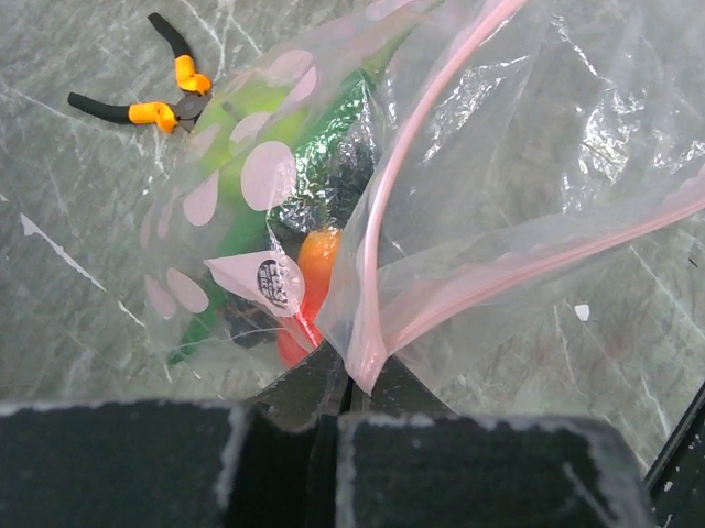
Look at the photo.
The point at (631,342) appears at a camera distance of 260 millimeters.
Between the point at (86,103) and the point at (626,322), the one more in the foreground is the point at (626,322).
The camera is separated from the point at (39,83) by 402 millimeters.
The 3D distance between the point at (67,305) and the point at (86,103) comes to 155 millimeters.
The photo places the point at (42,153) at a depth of 379 millimeters.
